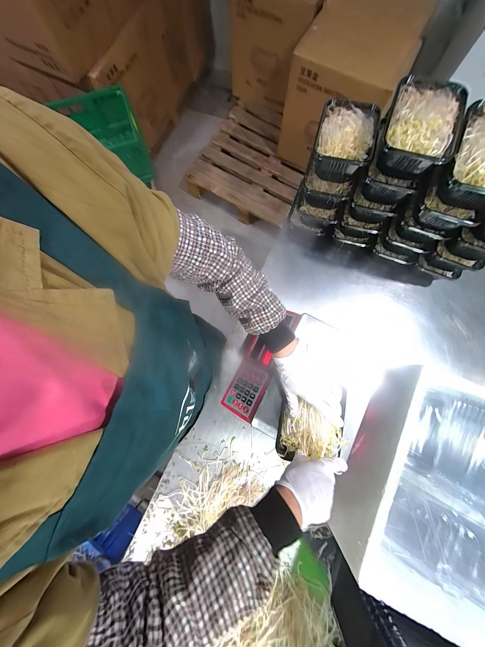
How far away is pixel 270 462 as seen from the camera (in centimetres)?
55.3

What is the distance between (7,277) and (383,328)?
0.750 metres

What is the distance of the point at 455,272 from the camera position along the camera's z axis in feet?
1.933

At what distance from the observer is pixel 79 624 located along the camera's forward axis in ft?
0.552

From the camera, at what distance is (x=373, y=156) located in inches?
16.50

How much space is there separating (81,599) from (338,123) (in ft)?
2.595

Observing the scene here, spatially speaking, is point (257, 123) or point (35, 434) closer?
point (35, 434)

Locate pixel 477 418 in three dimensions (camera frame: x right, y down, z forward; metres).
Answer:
(0.472, 0.191, 0.423)

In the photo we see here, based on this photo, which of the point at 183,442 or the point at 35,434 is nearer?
the point at 35,434

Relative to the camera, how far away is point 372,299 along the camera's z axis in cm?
64.6

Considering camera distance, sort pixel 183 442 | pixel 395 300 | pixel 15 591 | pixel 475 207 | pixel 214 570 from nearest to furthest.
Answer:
pixel 15 591
pixel 214 570
pixel 475 207
pixel 183 442
pixel 395 300

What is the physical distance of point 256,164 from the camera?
1.552 m

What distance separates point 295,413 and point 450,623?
43.3 cm

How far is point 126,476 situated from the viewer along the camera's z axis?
0.205 metres

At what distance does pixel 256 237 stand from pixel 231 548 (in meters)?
1.670

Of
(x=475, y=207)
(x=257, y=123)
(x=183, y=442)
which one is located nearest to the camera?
(x=475, y=207)

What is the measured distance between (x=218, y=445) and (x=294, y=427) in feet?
0.873

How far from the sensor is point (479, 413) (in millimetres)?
420

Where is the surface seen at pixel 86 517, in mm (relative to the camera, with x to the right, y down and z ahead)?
(-131, 162, 177)

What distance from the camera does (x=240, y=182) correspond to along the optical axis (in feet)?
5.041

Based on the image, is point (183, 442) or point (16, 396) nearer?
point (16, 396)

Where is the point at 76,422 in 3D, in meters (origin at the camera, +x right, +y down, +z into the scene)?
(-0.126, 0.075, 0.160)

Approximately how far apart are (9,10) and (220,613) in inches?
83.16
